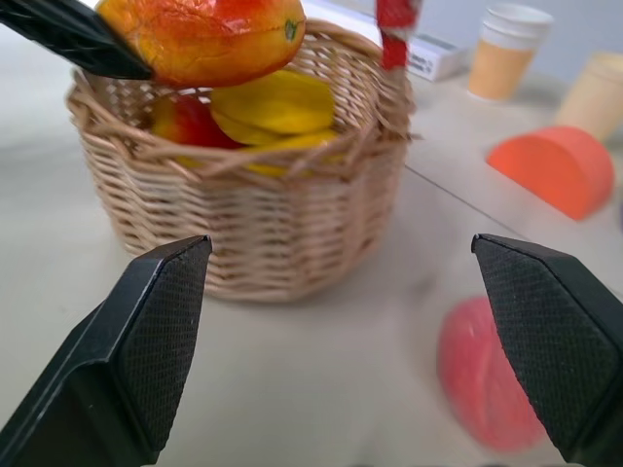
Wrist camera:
quick check: the point at column 595, row 349 or the point at column 544, row 171 closer to cam?
(1) the point at column 544, row 171
(2) the point at column 595, row 349
Answer:
2
Is the point at column 581, row 223 nearer the camera than the point at column 168, row 263 is?
(1) Yes
(2) No
Answer:
2
Work out how far the point at column 595, row 349 is from the point at column 244, row 17.
(1) 19.4 cm
(2) 9.0 cm
Answer:
1
